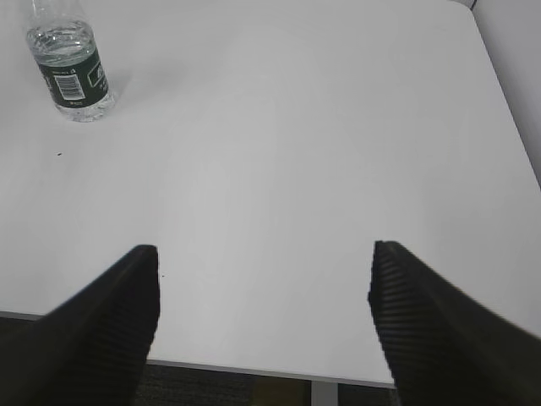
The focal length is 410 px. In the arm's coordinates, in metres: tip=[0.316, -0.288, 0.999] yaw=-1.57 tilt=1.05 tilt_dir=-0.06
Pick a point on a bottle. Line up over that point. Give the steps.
Bottle: at (61, 41)
Where the gripper would land: (229, 404)
Gap right in the image ≈ -0.168 m
Gap up in the image ≈ 0.281 m
Image right, in the arm's axes = (cos(yaw), sin(yaw)) = (cos(-1.57), sin(-1.57)) = (0.001, -1.000)
Image up, in the arm's axes = (-sin(yaw), cos(yaw)) = (1.000, 0.001)
Move = gap right × image right + gap up × image up = -0.168 × (0.001, -1.000) + 0.281 × (1.000, 0.001) = (0.281, 0.168) m
Target = tip + move = (0.316, -0.288) + (0.281, 0.168) = (0.597, -0.120) m
Distance to move = √(0.281² + 0.168²) = 0.327 m
Lined up to begin with (within 0.02 m)? 0.327 ≥ 0.02, so no
